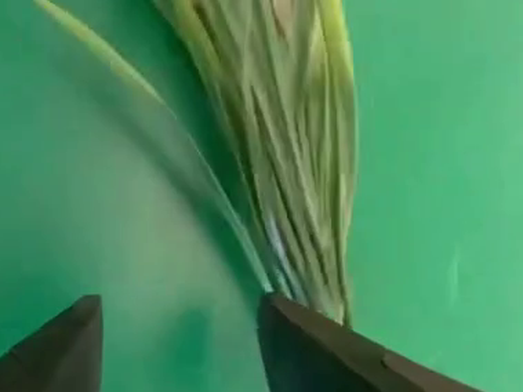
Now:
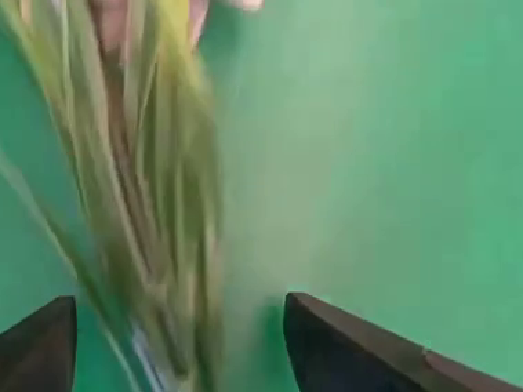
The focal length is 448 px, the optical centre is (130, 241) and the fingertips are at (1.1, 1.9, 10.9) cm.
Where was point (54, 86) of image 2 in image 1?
[209, 57]
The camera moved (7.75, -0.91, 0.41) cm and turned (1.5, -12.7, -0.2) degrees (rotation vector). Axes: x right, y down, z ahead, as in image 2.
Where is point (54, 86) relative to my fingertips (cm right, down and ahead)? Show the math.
Match in image 1: (209, 57)
Lens distortion: small
Without the rotation = (209, 57) rotated by (-1.5, 12.7, 0.2) degrees = (317, 59)
Shift in x = 317 − 54 = 263 px
Pixels from centre = 317 − 130 = 187 px
Depth = (focal length × move right − pixels from centre × move ahead) ÷ shift = (448 × 7.75 − 187 × 0.41) ÷ 263 = (3472 − 76.67) ÷ 263 = 3395.33 ÷ 263 = 12.9 cm
Right of the camera = (x − centre x) × depth ÷ focal length = (54 − 130) × 12.9 ÷ 448 = -2.2 cm
Down from the camera = (y − centre y) × depth ÷ focal length = (86 − 241) × 12.9 ÷ 448 = -4.5 cm
From the fingertips = (right, down, depth) − fingertips = (-2.2, -4.5, 12.9) − (1.1, 1.9, 10.9) = (-3.3, -6.4, 2.0) cm
Between the fingers? no
